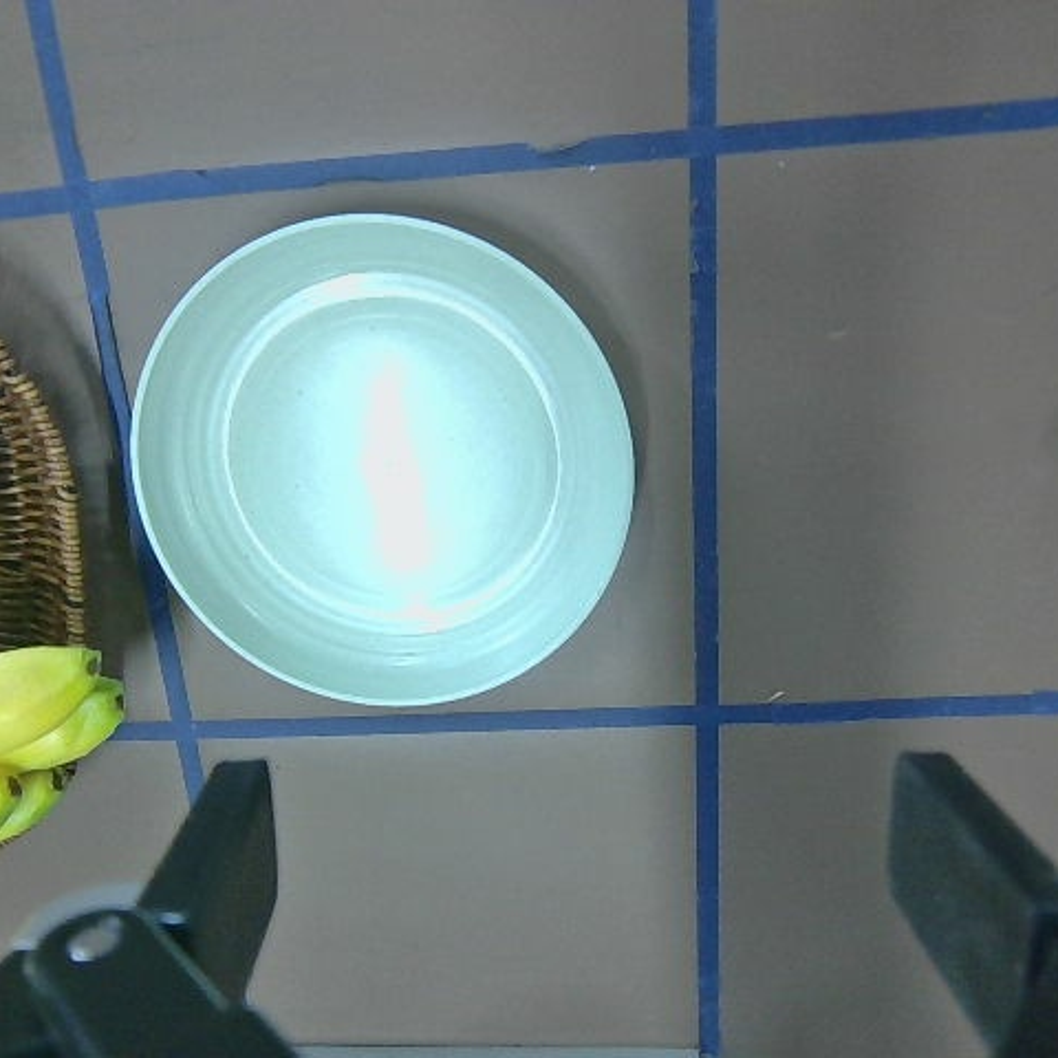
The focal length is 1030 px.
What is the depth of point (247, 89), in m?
0.378
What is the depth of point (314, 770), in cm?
47.6
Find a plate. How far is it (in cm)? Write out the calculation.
Location: (384, 472)
Edges: (133, 459), (631, 459)
Size in pixels = 631 − 133 = 498 px
Actual size ≈ 19.3 cm
Distance = focal length × actual size / size in pixels = 1030 × 19.3 / 498 = 39.9 cm
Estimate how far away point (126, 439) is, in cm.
42.8
